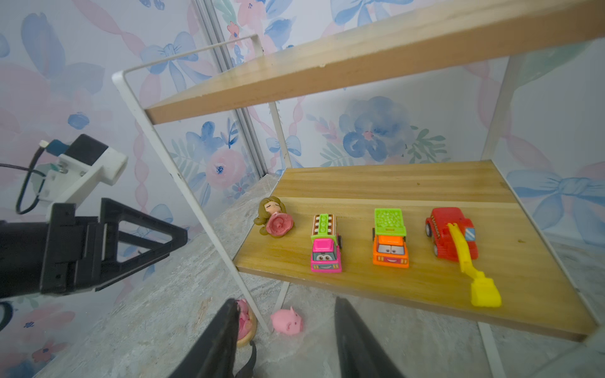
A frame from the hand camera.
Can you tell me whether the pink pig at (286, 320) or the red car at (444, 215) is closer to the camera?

The red car.

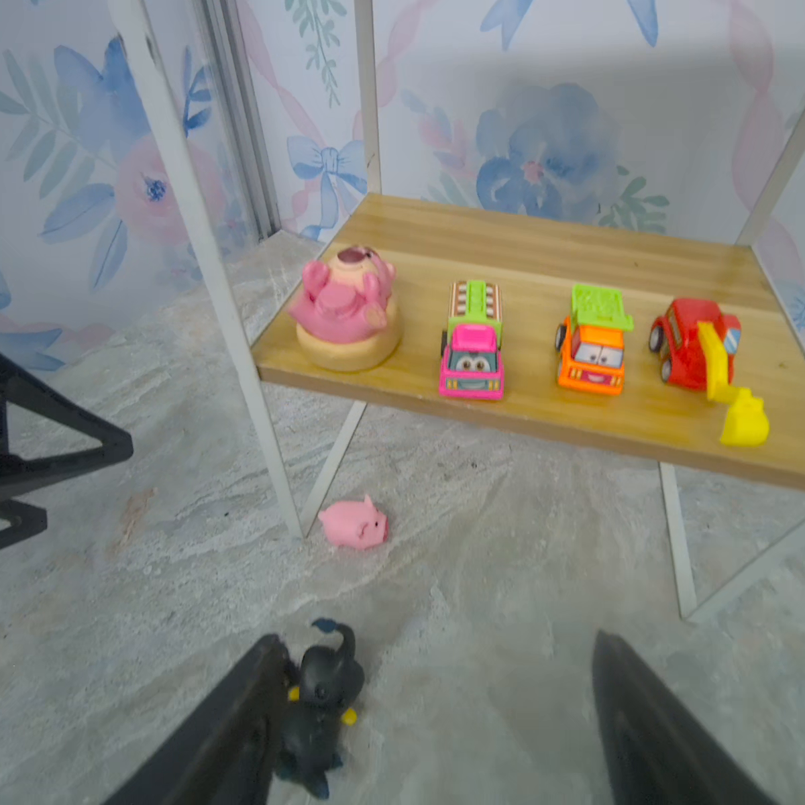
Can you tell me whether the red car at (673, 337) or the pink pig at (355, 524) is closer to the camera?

The red car.

